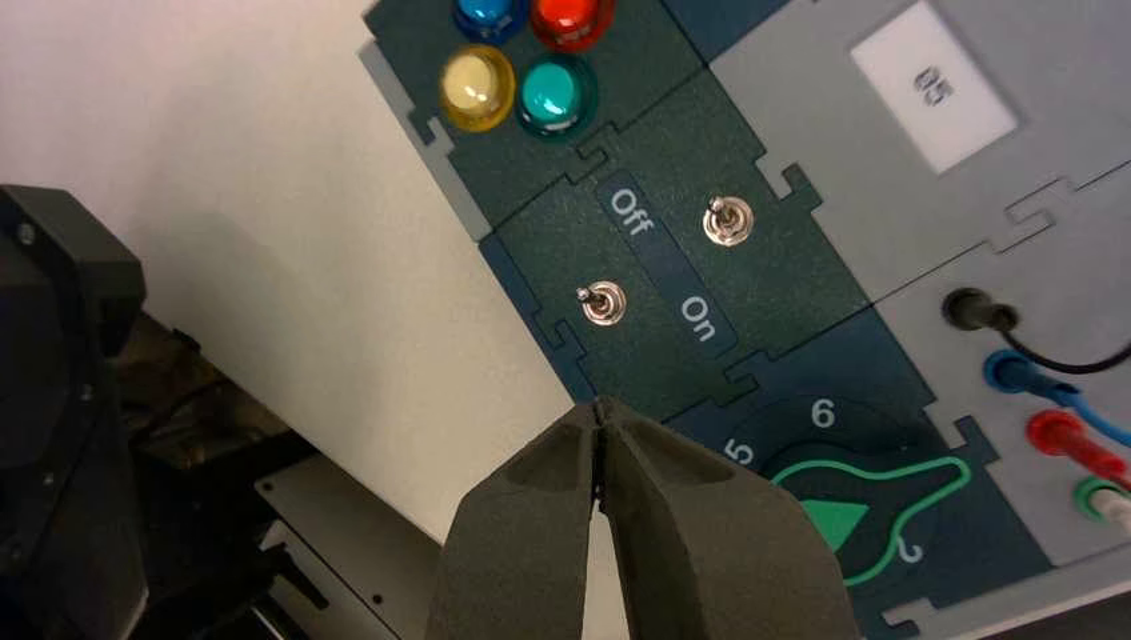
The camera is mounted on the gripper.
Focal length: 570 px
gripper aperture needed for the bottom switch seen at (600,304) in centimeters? 1.7 cm
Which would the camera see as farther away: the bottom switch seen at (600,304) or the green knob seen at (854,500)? The bottom switch
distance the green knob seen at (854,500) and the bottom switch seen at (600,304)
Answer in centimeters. 10.9 cm
